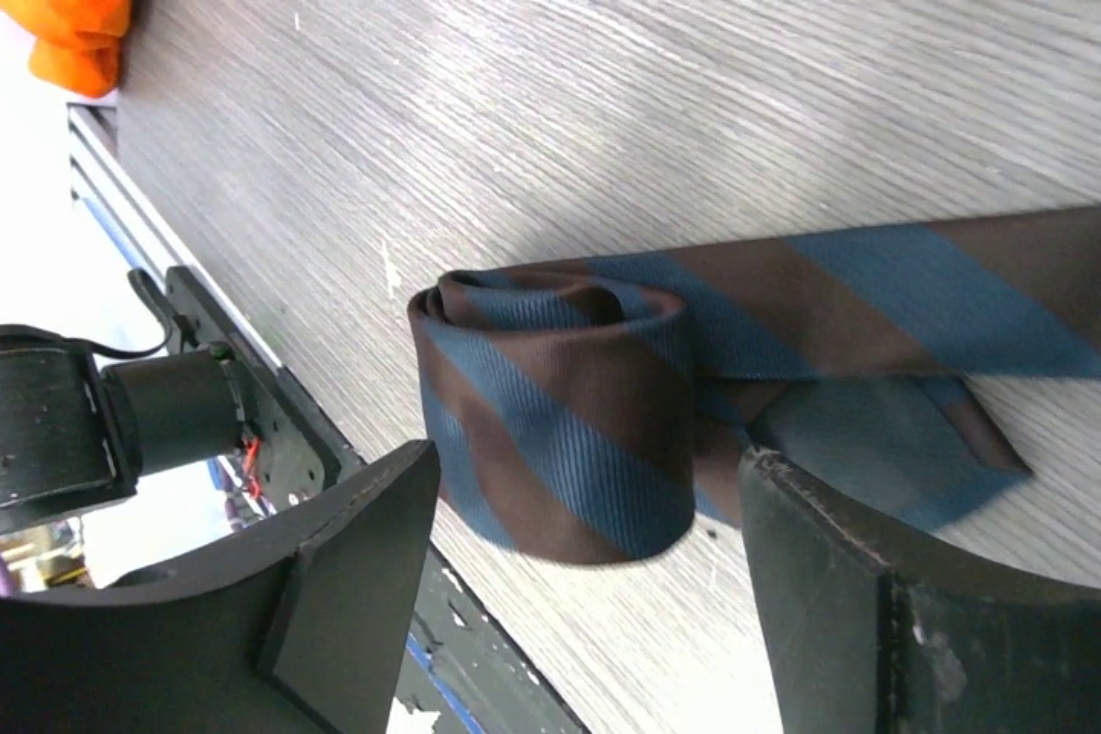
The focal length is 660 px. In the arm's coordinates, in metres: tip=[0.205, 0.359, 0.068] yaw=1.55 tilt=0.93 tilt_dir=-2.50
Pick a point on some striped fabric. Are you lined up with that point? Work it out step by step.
Striped fabric: at (620, 366)
Spot straight below the gripper: (582, 455)
Gap right in the picture ≈ 0.007 m
Gap up in the picture ≈ 0.021 m
Picture right, in the arm's axes = (cos(yaw), sin(yaw)) = (cos(1.55), sin(1.55)) = (0.021, 1.000)
Picture up, in the arm's axes = (-sin(yaw), cos(yaw)) = (-1.000, 0.021)
Move = gap right × picture right + gap up × picture up = 0.007 × (0.021, 1.000) + 0.021 × (-1.000, 0.021) = (-0.021, 0.007) m
New position = tip + move = (0.205, 0.359) + (-0.021, 0.007) = (0.184, 0.366) m
Length of the move = √((-0.021)² + 0.007²) = 0.022 m
Lined up (within 0.02 m)? 0.022 ≥ 0.02, so no
